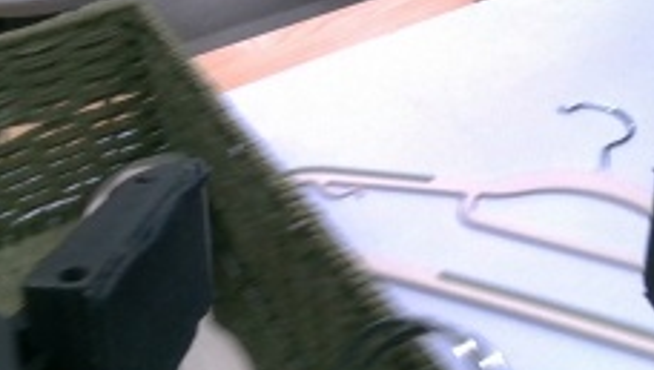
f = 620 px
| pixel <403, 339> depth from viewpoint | 173 mm. |
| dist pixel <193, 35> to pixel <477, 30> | 1361 mm. |
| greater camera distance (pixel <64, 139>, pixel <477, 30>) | Pixel <477, 30>. |
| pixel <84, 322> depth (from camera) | 66 mm. |
